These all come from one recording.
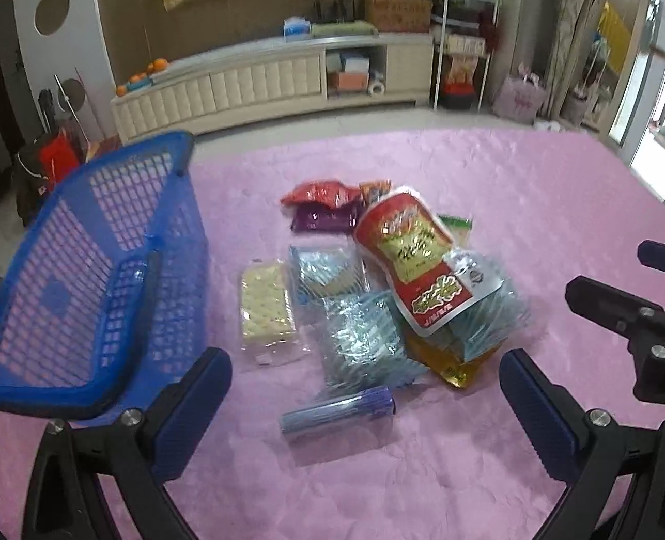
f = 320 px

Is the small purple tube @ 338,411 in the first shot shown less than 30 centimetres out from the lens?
Yes.
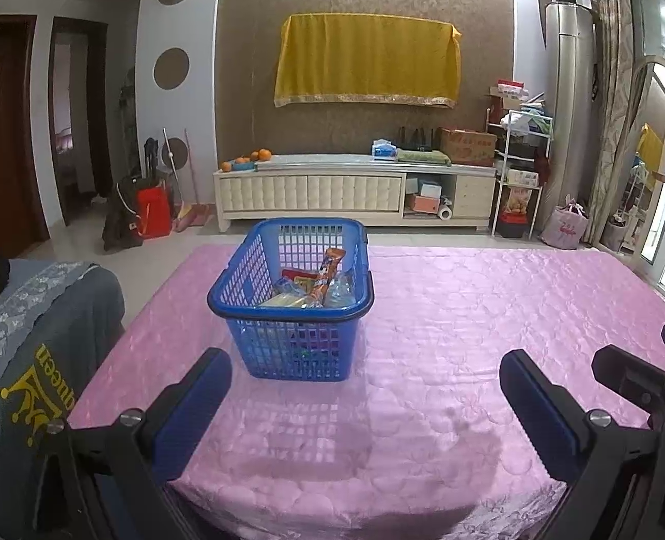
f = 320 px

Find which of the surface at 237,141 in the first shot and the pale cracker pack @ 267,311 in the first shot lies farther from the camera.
surface at 237,141 in the first shot
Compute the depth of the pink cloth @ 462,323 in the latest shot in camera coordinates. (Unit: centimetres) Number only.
44.4
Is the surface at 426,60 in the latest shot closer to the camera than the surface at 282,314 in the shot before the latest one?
No.
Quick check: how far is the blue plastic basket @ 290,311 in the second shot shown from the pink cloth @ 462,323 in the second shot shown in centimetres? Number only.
28.5
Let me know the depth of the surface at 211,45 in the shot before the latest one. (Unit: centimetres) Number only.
127.5
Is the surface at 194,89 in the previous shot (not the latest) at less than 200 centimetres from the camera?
Yes.
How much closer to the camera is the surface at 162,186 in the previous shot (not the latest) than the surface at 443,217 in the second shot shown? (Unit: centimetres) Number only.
154.6
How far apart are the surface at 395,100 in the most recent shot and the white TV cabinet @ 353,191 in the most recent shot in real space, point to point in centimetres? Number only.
62.3
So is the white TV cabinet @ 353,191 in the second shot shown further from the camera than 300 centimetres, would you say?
No.
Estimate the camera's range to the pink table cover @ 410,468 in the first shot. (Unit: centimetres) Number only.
17.1
